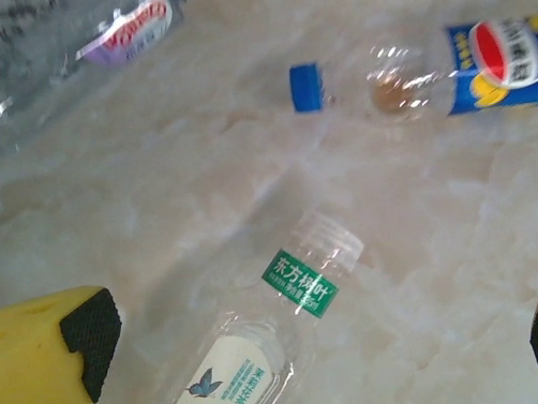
1. A tool is carried from the blue-labelled bottle at column 510, row 63 straight over to the green-banded bottle at column 296, row 294. Does it head right or left in the picture?
left
2. Splitting the image with a vertical line between the blue-labelled bottle at column 510, row 63 and the green-banded bottle at column 296, row 294, is the blue-labelled bottle at column 510, row 63 in the left or right part?
right
3. If the items were listed from top to bottom as they appear in the image, would the blue-labelled bottle at column 510, row 63 come after the green-banded bottle at column 296, row 294?
no
